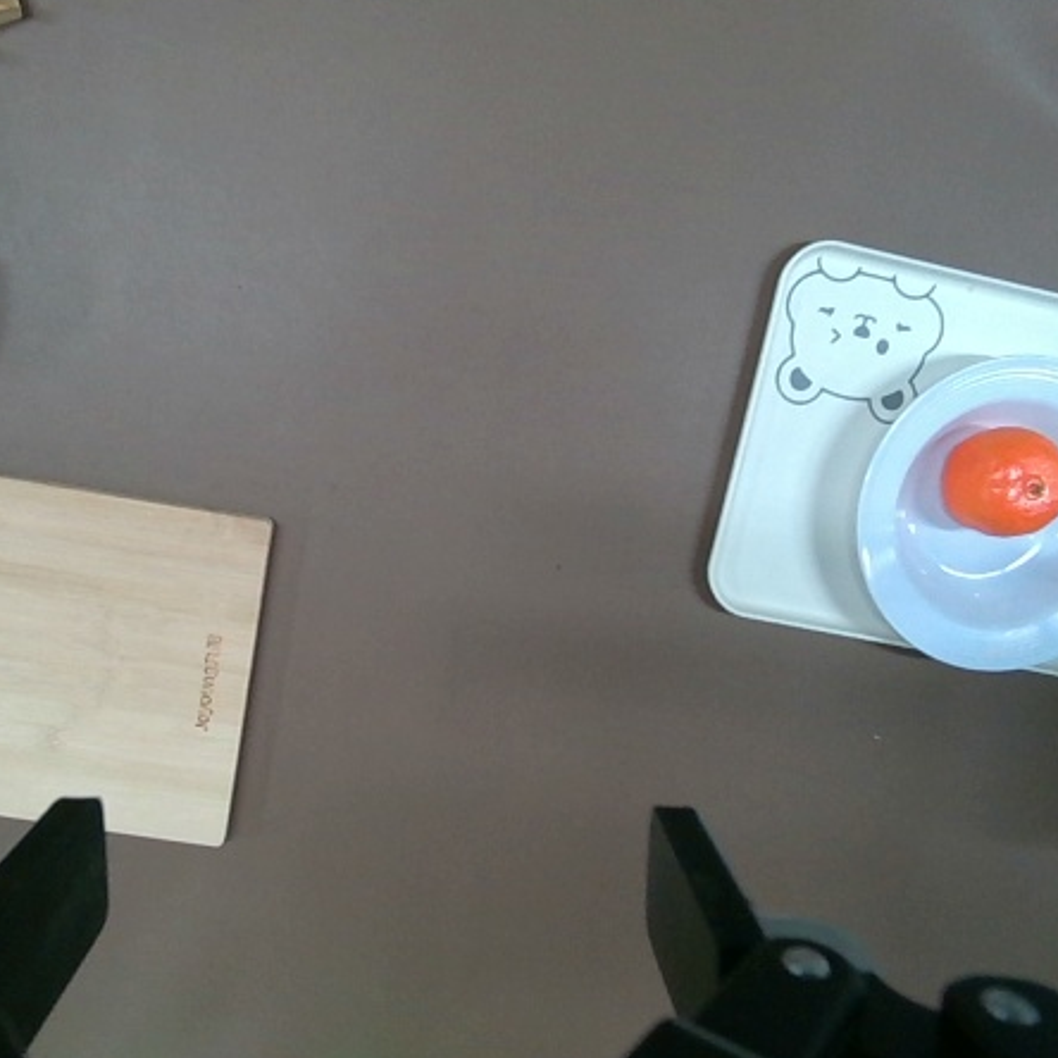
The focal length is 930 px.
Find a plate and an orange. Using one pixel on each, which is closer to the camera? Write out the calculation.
Plate: at (987, 604), depth ≈ 67.4 cm
Orange: at (1009, 484), depth ≈ 59.9 cm
Compare the depths: 59.9 < 67.4
Answer: orange
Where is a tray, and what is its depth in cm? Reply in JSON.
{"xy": [870, 325], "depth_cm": 64.0}
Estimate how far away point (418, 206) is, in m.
0.614
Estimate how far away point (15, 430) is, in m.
0.620
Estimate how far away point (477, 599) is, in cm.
65.5
